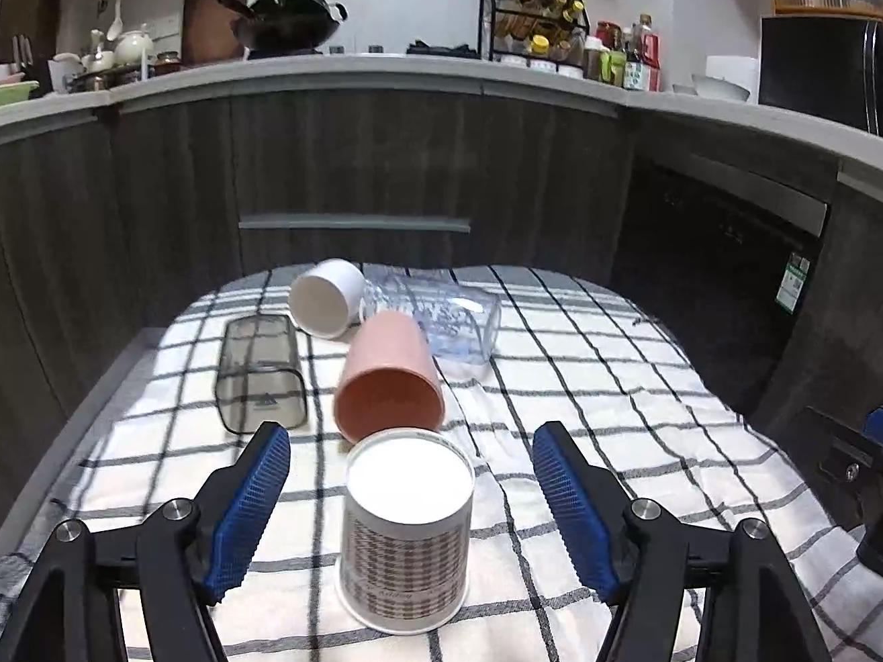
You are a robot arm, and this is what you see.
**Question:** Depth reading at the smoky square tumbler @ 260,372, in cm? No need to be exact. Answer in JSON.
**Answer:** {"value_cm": 28}

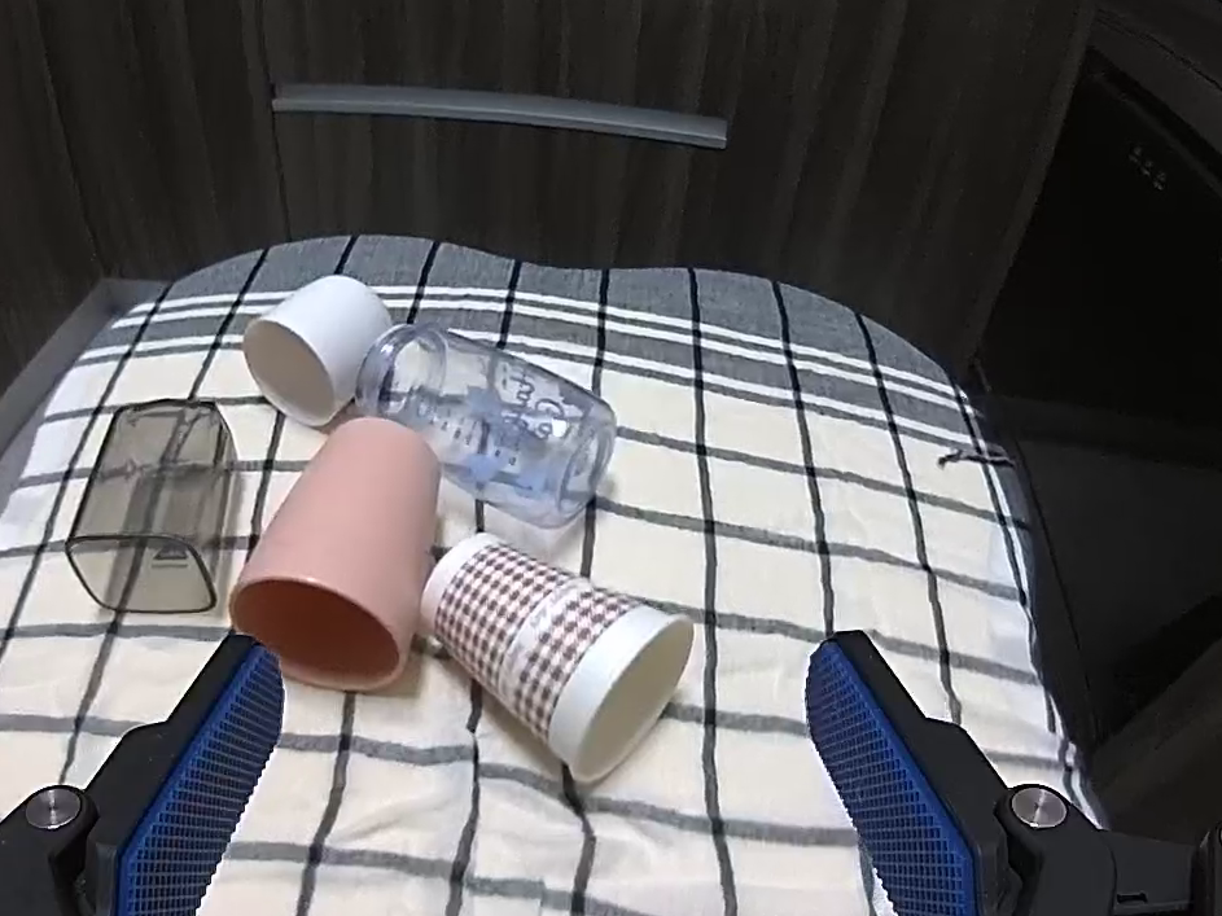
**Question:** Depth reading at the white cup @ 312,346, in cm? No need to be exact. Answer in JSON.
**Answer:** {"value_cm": 40}

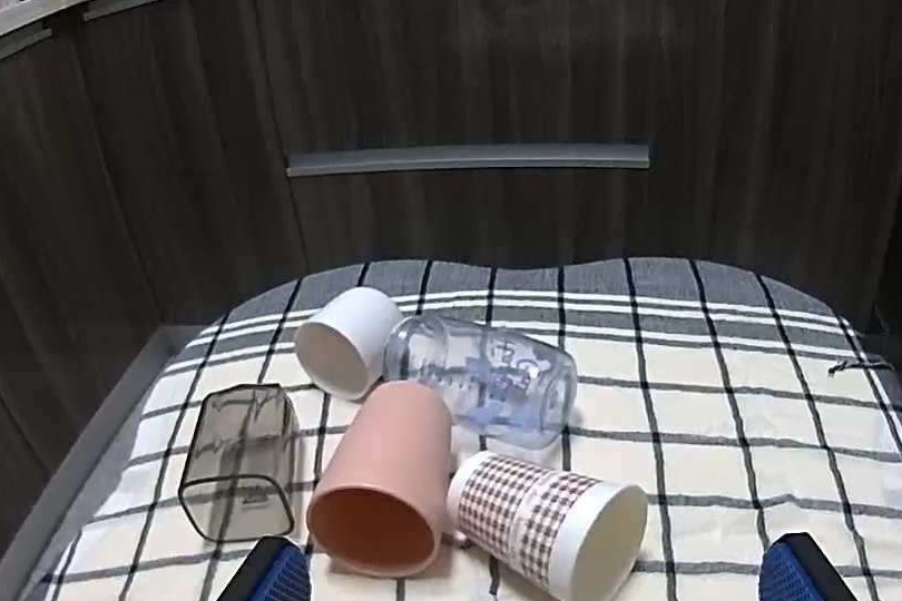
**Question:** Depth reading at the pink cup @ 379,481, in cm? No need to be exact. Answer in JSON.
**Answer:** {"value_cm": 34}

